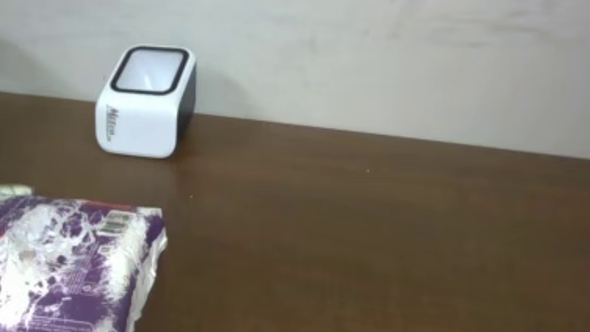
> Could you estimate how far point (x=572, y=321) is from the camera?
~375 millimetres
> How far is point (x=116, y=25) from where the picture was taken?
~606 millimetres
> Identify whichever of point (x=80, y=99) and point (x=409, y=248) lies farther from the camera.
Point (x=80, y=99)
